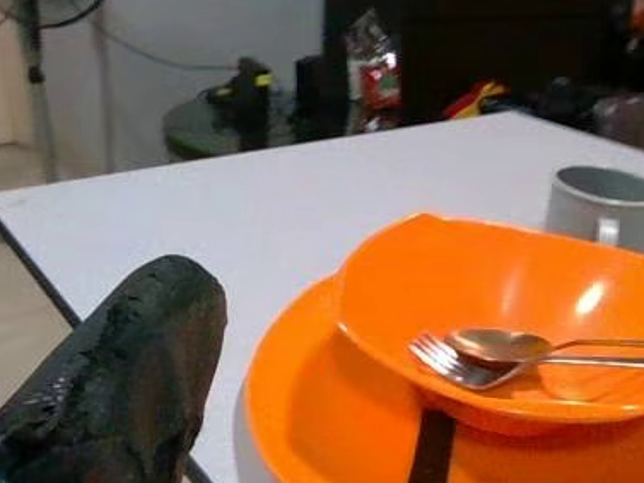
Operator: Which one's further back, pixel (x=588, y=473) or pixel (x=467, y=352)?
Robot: Pixel (x=467, y=352).
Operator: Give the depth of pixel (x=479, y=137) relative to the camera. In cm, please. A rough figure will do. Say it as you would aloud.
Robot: Eighty-four centimetres.
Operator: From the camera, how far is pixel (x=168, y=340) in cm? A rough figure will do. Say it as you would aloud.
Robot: Eight centimetres.
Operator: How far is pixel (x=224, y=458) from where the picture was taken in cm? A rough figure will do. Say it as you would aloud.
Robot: Thirty-three centimetres.
